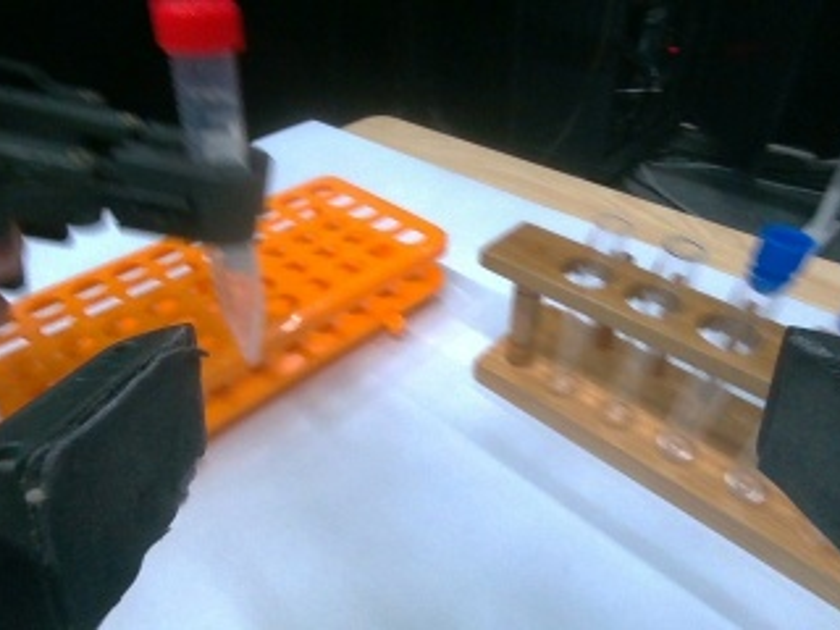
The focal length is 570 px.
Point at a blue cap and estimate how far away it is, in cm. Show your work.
Position in the image: (783, 248)
Edge pixels: (752, 288), (796, 229)
Size in the image = √((796 − 752)² + (288 − 229)²) = 74 px
Real size ≈ 2.3 cm
Distance = focal length × real size / size in the image = 570 × 2.3 / 74 = 17.7 cm
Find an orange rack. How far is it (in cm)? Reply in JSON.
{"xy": [350, 250], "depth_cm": 32.9}
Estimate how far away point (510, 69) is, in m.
1.506
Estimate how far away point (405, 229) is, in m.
0.349
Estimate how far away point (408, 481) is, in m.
0.266
